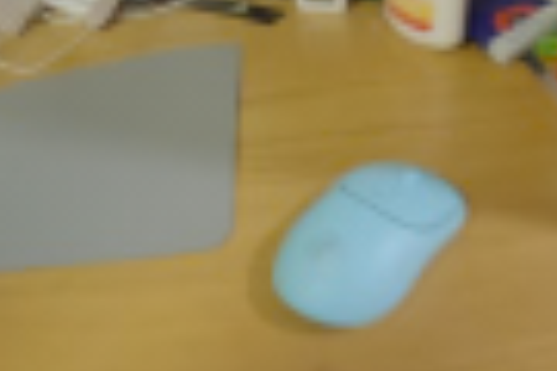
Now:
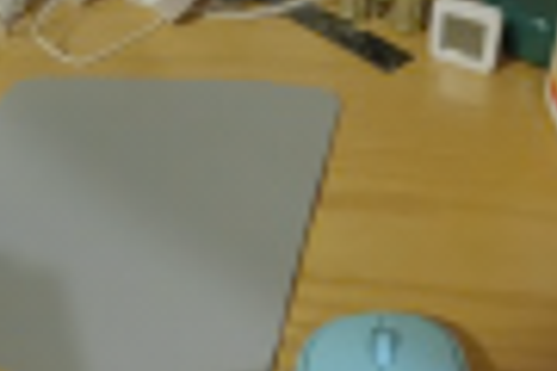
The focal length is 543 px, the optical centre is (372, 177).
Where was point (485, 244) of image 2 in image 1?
[360, 104]
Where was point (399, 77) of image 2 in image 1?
[279, 27]
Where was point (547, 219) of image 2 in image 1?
[400, 83]
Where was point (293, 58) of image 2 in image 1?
[200, 31]
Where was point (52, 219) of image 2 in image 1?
[46, 165]
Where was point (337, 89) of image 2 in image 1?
[236, 42]
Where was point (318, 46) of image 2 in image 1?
[215, 21]
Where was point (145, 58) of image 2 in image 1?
[85, 55]
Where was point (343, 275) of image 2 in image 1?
[268, 139]
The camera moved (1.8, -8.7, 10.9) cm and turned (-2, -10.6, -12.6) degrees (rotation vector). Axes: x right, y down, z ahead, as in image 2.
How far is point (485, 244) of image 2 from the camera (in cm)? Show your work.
Match in image 1: (360, 104)
Lens distortion: small
Corrected for the turn = (360, 104) rotated by (2, 10.6, 12.6) degrees = (479, 94)
Disparity in y = 94 - 244 = -150 px
Pixels from centre = 94 - 177 = -83 px
Depth = (focal length * move down - pixels from centre * move ahead) / disparity = (543 * (-8.7) - (-83) * 10.9) / (-150) = (-4724.1 - (-904.7)) / (-150) = -3819.4 / (-150) = 25.5 cm
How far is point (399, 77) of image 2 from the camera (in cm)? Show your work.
Match in image 1: (279, 27)
Lens distortion: too large to triangulate
Depth: about 33.6 cm
